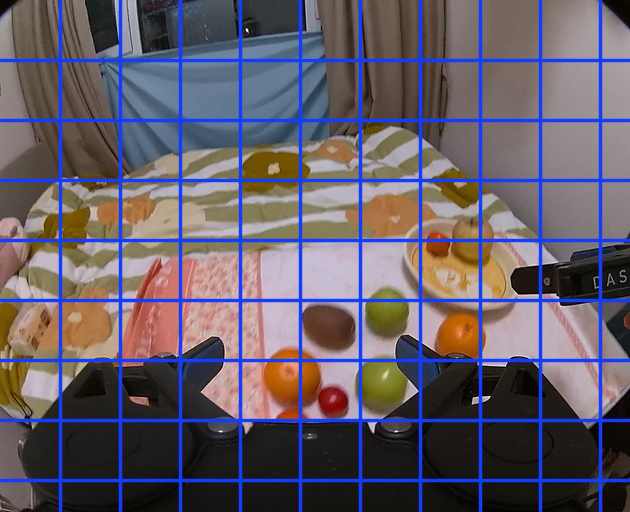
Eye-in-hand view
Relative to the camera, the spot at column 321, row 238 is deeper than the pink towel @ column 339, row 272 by 0.340 m.
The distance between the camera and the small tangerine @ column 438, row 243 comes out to 0.427 m.
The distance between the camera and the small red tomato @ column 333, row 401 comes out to 0.270 m.
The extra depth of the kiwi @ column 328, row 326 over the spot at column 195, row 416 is 0.262 m.
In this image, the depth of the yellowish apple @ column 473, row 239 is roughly 0.393 m.
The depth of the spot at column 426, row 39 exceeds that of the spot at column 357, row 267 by 0.587 m.
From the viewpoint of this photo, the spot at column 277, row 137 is 1.454 m away.
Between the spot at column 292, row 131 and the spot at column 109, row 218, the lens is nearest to the spot at column 109, row 218.
